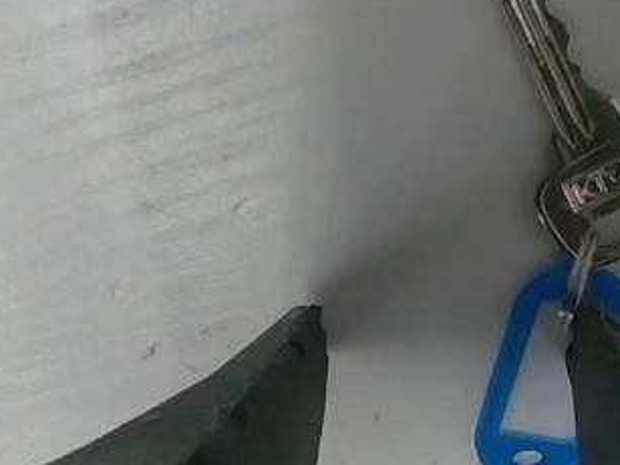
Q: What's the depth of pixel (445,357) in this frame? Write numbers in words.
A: One hundred fifty-four millimetres.
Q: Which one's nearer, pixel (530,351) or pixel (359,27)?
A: Pixel (359,27).
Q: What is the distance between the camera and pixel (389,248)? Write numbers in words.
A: One hundred forty-six millimetres.
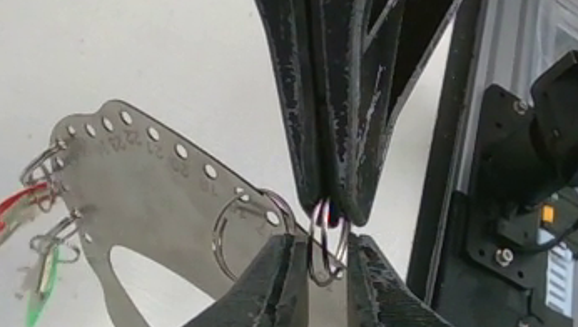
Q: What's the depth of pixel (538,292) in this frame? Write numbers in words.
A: Five hundred seventy-one millimetres.
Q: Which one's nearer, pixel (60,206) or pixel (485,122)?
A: Pixel (60,206).
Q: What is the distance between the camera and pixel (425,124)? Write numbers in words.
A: Six hundred ten millimetres.
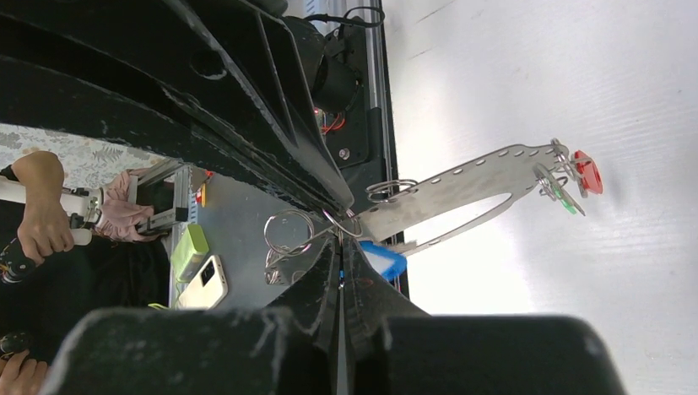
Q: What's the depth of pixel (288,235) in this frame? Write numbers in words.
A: Five hundred twenty-two millimetres.
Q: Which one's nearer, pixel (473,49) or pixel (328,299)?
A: Pixel (328,299).
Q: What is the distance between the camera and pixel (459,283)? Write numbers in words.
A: Three hundred forty-four millimetres.
